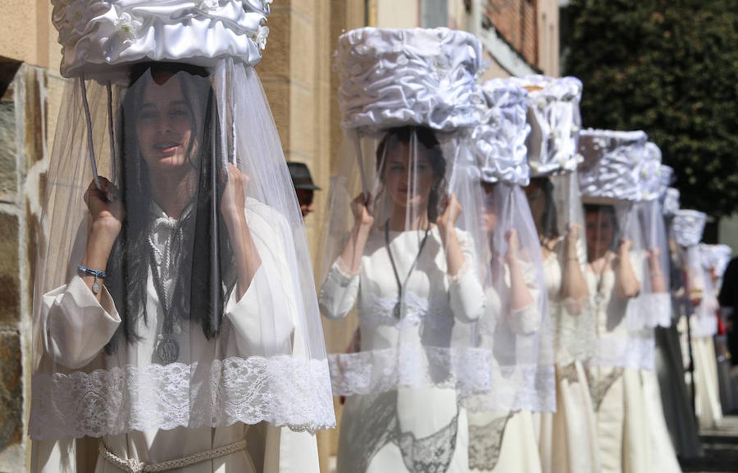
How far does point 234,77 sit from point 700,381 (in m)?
22.3

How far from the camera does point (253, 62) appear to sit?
630cm

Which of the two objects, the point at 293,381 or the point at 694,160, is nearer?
the point at 293,381

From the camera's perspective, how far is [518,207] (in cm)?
1110

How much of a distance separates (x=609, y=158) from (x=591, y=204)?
0.44m

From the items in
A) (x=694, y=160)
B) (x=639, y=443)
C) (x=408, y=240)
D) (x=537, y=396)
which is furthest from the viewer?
(x=694, y=160)

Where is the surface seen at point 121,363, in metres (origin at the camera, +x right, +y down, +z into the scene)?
(-0.69, 0.35, 5.94)

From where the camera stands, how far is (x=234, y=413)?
5871 millimetres

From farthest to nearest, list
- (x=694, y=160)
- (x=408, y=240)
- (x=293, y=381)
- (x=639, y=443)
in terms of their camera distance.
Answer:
1. (x=694, y=160)
2. (x=639, y=443)
3. (x=408, y=240)
4. (x=293, y=381)

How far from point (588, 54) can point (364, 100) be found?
106 feet

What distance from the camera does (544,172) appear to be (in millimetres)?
12046

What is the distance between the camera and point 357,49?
918cm

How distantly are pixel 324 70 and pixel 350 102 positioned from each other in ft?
15.5

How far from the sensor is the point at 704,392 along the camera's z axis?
27.7 meters

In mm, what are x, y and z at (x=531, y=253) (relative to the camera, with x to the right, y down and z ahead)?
(845, 86, 11103)

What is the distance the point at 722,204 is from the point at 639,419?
25.3 m

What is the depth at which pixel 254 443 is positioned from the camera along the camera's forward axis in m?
6.26

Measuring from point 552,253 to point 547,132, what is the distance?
1.12 meters

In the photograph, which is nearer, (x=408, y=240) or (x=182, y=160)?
(x=182, y=160)

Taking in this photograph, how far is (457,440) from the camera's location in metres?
8.94

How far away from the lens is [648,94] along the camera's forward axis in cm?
3952

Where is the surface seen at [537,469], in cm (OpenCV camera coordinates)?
(87, 119, 1092)

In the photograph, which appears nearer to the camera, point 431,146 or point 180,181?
point 180,181
